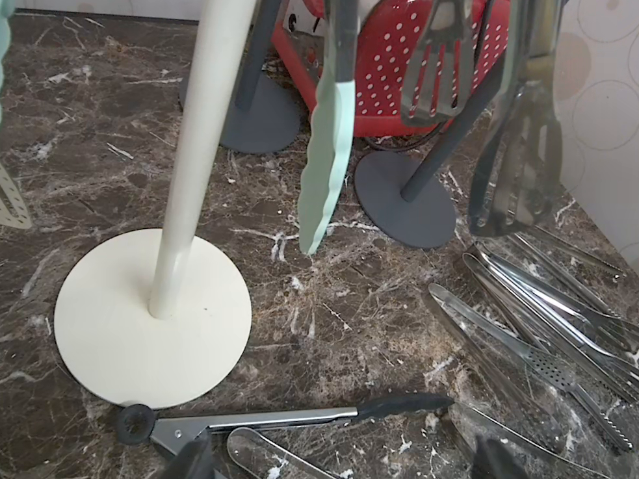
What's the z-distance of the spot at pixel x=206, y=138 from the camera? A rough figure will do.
0.21 meters.
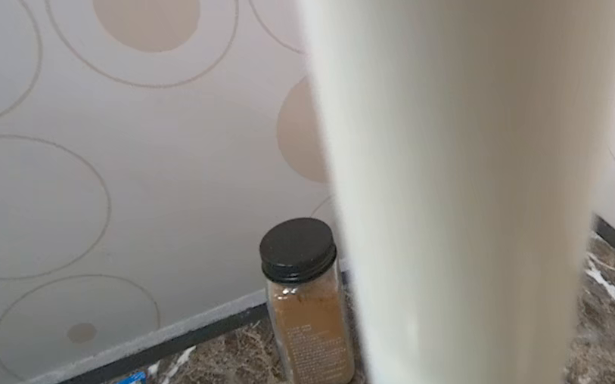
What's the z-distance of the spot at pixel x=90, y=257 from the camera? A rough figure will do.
0.44 meters.
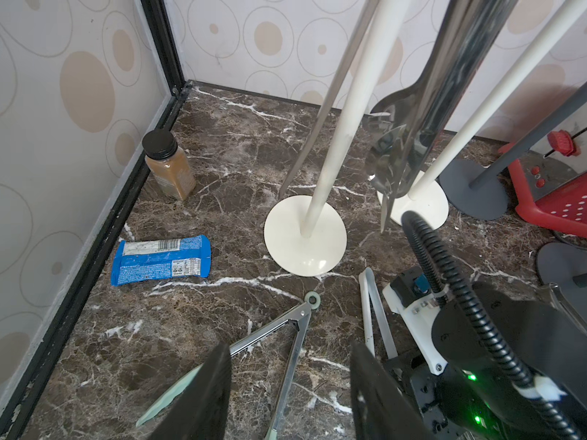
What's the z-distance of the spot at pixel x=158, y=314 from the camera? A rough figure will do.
0.33 meters.
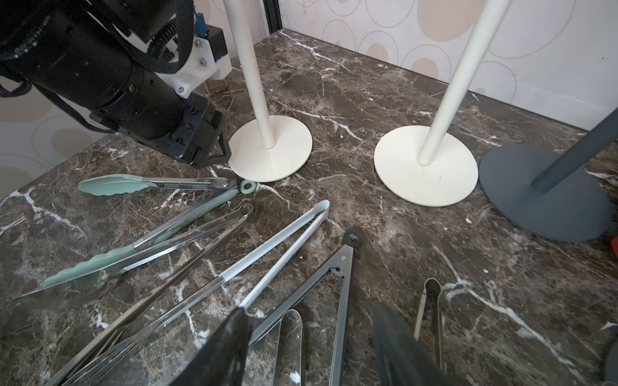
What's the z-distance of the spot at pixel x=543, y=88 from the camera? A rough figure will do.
0.36 meters.
